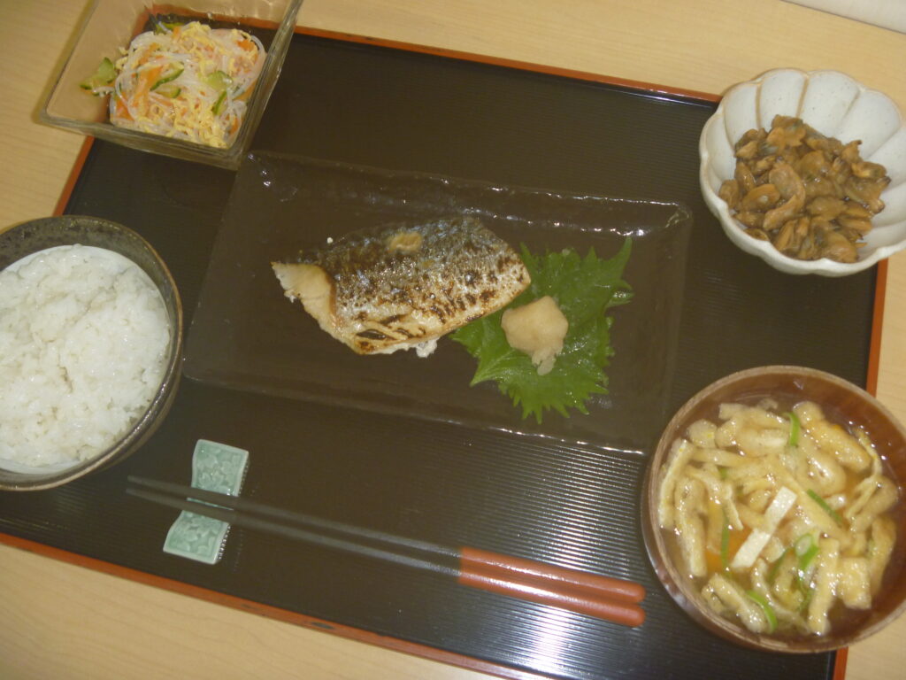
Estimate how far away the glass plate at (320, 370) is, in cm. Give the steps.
Endpoints: (207, 261), (680, 329)
Actual size ≈ 22.0 cm
Size in the image = √((680 - 207)² + (329 - 261)²) = 478 px
Focal length ≈ 920 px
Distance = focal length · actual size / size in the image = 920 · 22.0 / 478 = 42.3 cm
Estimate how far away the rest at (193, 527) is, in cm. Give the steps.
Endpoints: (226, 444), (189, 560)
Actual size ≈ 5.3 cm
Size in the image = √((226 - 189)² + (560 - 444)²) = 122 px
Distance = focal length · actual size / size in the image = 920 · 5.3 / 122 = 40.0 cm
